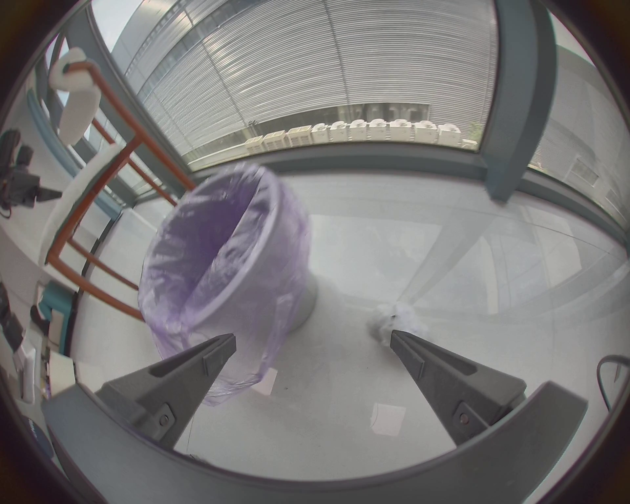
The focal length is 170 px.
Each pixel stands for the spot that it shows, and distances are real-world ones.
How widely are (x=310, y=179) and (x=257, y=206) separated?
0.439 meters

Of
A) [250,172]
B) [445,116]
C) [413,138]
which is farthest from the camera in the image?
[413,138]

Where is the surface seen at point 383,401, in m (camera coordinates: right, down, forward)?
(0.117, 0.251, 0.217)

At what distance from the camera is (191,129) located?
583 millimetres

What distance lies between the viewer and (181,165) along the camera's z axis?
2.567 ft

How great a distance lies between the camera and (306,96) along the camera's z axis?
408 millimetres

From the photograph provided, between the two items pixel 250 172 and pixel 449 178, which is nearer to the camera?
pixel 250 172

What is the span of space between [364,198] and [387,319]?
32.4cm

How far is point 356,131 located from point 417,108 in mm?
203

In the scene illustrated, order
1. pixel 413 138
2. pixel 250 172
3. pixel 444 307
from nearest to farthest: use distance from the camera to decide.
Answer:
pixel 250 172 < pixel 444 307 < pixel 413 138

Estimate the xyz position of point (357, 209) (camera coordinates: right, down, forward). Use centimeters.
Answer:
(11.3, -11.2, 43.1)

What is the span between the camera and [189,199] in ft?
0.759

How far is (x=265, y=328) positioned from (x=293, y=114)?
624mm

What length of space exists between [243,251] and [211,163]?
36.57 inches

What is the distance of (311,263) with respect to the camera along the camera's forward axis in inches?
15.33

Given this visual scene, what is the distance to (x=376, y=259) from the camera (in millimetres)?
350

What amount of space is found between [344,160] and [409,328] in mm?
495

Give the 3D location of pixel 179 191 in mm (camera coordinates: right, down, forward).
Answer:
(-798, -360, 821)

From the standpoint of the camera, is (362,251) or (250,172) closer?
(250,172)

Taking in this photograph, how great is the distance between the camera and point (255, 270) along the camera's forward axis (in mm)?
130

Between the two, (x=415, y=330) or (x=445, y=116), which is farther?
(x=445, y=116)

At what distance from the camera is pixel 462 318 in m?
0.242

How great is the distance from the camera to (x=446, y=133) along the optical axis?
14.39 inches
